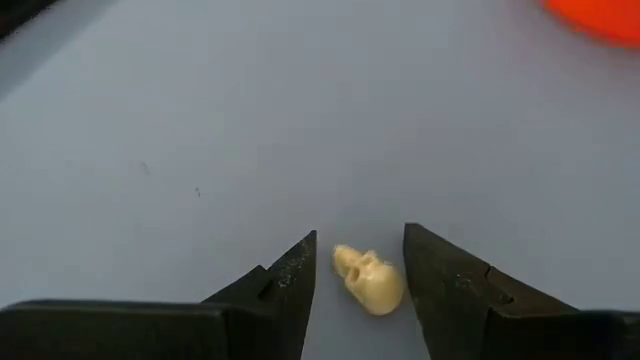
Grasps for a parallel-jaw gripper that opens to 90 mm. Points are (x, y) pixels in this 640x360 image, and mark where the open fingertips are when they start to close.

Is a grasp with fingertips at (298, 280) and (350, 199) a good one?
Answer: No

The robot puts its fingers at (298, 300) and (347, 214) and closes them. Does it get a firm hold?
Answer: No

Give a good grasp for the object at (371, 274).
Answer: [[325, 318], [402, 238]]

